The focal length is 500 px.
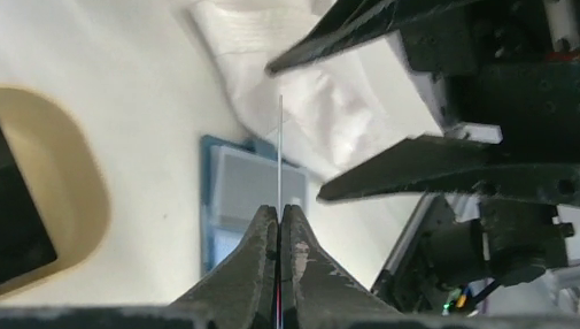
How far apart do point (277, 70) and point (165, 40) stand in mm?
202

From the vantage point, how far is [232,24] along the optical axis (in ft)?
1.418

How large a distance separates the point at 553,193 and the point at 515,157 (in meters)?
0.022

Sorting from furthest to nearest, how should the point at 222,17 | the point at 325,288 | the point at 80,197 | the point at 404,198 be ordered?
1. the point at 404,198
2. the point at 222,17
3. the point at 80,197
4. the point at 325,288

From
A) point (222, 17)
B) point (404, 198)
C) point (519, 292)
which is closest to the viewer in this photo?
point (222, 17)

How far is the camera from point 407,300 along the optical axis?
483 millimetres

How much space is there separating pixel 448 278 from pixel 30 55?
0.435m

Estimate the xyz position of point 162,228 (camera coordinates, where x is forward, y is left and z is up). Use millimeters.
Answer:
(332, 85, -42)

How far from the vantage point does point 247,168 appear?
385mm

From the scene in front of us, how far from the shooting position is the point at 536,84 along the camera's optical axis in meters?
0.207

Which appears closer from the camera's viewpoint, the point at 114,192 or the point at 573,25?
the point at 573,25

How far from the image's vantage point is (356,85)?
529 millimetres

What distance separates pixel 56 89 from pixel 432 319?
1.072 feet

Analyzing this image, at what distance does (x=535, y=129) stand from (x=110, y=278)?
0.793ft

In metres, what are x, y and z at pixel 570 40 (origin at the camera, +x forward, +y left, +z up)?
(0.194, -0.110, 0.049)

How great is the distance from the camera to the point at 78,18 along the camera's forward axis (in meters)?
0.345

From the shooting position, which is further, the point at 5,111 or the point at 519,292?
the point at 519,292

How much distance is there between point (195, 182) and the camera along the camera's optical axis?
1.198 ft

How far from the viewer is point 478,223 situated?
0.510m

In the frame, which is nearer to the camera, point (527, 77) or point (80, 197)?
point (527, 77)

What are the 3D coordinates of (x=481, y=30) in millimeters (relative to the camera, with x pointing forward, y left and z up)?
(223, -86, 60)

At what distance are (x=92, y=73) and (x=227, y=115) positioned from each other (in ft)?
0.381

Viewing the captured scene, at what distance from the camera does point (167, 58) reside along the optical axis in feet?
1.282
